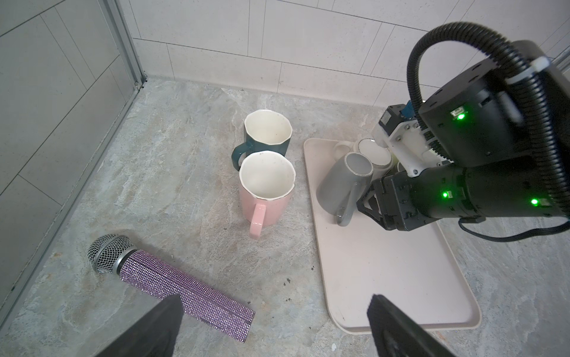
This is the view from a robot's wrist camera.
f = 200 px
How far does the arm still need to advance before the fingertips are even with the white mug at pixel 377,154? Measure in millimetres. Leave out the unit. 318
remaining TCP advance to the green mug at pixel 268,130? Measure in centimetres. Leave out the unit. 32.5
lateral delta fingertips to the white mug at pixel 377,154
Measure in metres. right by 0.207
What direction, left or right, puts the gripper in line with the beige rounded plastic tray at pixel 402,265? right
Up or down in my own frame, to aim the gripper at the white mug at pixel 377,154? down
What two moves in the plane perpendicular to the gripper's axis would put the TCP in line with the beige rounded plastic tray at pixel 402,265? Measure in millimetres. right by 237 and down by 190
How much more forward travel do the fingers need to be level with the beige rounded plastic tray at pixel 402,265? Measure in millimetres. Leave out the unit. 204
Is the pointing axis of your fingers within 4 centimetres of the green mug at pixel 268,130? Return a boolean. true
